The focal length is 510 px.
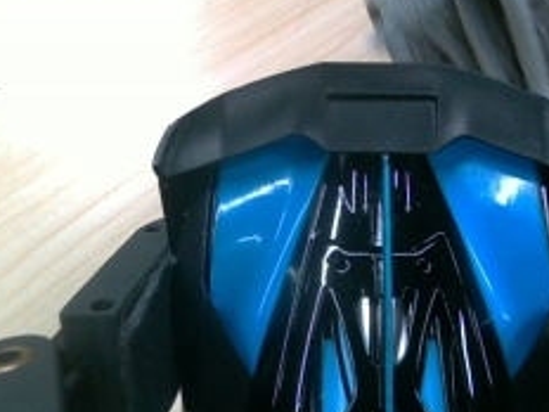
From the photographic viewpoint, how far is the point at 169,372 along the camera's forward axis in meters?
0.079

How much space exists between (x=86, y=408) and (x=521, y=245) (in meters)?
0.063

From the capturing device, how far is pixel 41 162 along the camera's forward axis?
241mm

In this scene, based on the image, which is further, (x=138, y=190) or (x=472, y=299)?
(x=138, y=190)

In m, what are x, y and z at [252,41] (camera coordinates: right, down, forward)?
(-0.012, -0.093, 0.292)

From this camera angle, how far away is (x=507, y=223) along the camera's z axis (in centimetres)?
7.1

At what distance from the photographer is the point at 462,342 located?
7.1cm

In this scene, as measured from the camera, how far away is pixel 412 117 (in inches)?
2.79

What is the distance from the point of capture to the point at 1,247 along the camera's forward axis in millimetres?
215

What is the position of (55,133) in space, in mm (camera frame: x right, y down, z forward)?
(-103, -34, 251)

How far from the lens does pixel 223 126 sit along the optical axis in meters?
0.076

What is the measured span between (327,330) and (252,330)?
0.43 inches

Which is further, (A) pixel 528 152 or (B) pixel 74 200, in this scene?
(B) pixel 74 200

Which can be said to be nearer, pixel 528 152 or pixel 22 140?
pixel 528 152

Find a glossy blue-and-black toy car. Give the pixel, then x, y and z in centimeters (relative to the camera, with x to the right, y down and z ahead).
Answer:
[386,309], at (1.6, 1.5, 7.2)

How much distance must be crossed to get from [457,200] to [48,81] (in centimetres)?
25.4

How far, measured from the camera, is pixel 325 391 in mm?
73

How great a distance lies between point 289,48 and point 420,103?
23.0 centimetres
